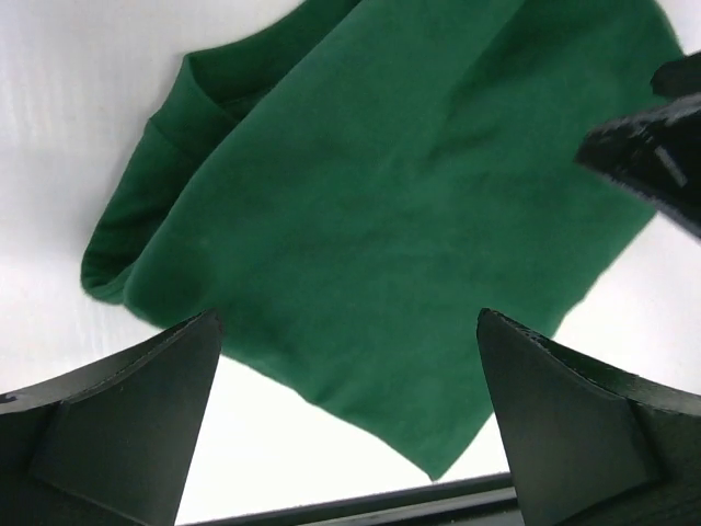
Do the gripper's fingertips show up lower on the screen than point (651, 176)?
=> Yes.
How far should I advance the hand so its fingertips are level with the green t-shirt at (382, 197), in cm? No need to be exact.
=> 7 centimeters ahead.
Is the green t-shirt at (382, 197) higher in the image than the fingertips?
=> Yes.
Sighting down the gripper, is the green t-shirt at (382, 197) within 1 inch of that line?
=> yes
